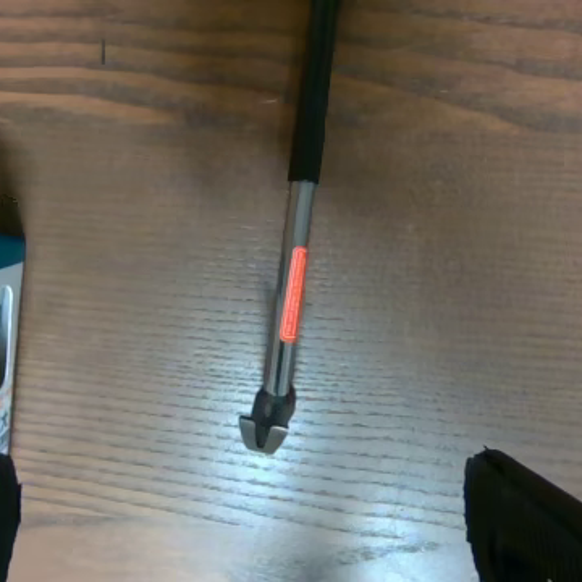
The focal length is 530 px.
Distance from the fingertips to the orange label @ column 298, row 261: 11.3 cm.
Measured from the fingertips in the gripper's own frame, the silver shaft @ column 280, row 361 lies 1.0 cm right, 3.8 cm down and 9.5 cm forward.
